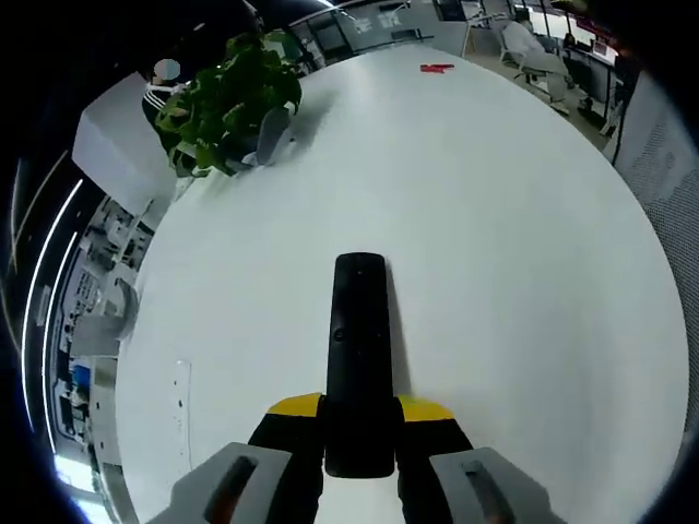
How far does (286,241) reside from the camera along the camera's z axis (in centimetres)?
24.1

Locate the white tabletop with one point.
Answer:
(513,251)

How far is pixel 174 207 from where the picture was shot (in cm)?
58.2

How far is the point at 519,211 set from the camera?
0.16 metres

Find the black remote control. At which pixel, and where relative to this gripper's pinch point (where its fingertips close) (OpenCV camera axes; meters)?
(358, 349), offset (0.001, -0.013, -0.002)

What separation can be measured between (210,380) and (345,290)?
0.20 meters

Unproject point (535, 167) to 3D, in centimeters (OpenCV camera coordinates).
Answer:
(18.4, -12.0, 17.0)

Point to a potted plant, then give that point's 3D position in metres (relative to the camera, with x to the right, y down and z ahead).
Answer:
[229,104], at (-0.245, -0.328, 0.280)

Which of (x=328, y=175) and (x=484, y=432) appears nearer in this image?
(x=484, y=432)

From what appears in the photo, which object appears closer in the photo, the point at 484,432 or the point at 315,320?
the point at 484,432

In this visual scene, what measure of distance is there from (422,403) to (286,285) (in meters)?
0.16

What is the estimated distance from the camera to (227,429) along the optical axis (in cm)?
16.6

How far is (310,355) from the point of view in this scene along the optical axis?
6.79 inches

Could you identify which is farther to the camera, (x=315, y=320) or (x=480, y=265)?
(x=315, y=320)

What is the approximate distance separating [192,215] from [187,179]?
33.8 cm

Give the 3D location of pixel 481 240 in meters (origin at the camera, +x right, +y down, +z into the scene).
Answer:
(0.094, -0.031, 0.163)

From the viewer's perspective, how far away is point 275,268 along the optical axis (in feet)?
0.75

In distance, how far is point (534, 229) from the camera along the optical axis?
0.15 meters

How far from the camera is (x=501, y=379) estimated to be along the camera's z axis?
11.8 cm

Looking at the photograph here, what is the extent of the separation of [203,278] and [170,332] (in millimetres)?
115
